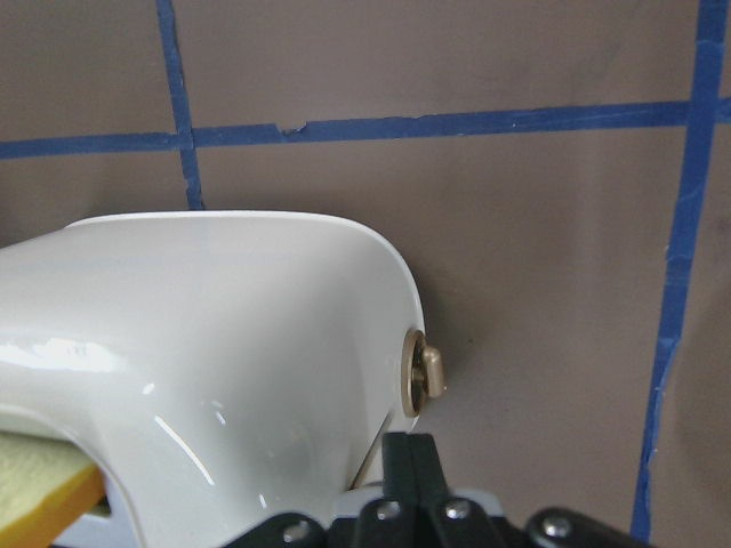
Q: which is deeper pixel (568, 110) or pixel (146, 399)
A: pixel (568, 110)
Q: Which sits closer to the camera, pixel (652, 424) or pixel (692, 120), in this frame?
A: pixel (692, 120)
Q: depth of pixel (123, 522)
I need it in centimetres.
A: roughly 15.1 cm
Q: Determine the additional camera distance of pixel (547, 427) over pixel (699, 93). I need it in centimetres.
A: roughly 6.7 cm
